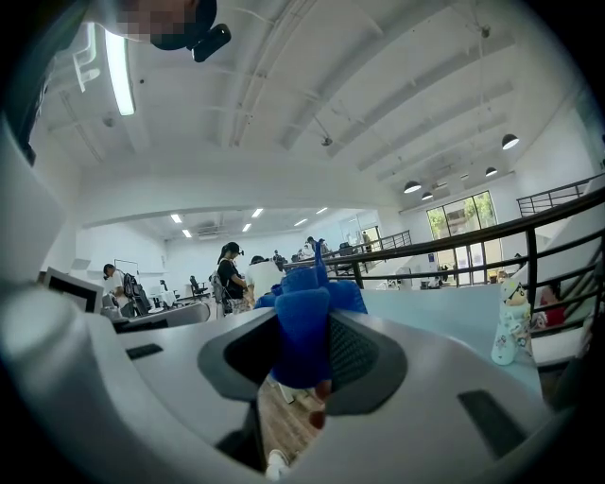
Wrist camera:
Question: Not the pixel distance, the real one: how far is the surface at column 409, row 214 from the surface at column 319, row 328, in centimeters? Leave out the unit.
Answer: 814.7

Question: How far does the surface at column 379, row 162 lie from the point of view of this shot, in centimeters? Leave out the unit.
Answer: 420.8

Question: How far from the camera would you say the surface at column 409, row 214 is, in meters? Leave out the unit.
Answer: 6.085

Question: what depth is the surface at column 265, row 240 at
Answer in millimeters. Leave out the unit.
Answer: 6566

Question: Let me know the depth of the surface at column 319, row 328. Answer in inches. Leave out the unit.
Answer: 3.4

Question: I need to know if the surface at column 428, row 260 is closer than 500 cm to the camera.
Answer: No

